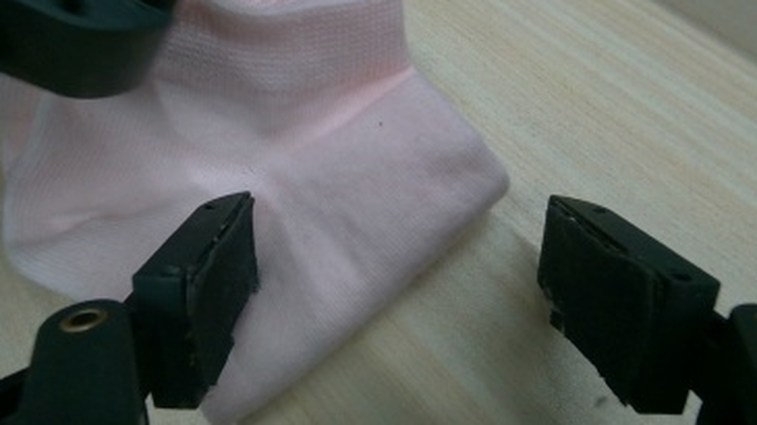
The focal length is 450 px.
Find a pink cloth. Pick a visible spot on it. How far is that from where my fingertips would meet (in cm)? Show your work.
Where the fingertips would meet: at (393, 223), depth ≈ 11.2 cm
Pink cloth: at (283, 108), depth ≈ 11.6 cm
Forward = object depth − fingertip depth = 11.6 − 11.2 = 0.4 cm
Right of the fingertips ≈ -2.8 cm
Down from the fingertips ≈ -2.9 cm
Straight-line distance = √(forward² + right² + down²) = √(0.4² + (-2.8)² + (-2.9)²) = 4.1 cm
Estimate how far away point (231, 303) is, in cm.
7.6
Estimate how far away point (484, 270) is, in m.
0.109
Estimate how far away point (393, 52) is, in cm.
10.7
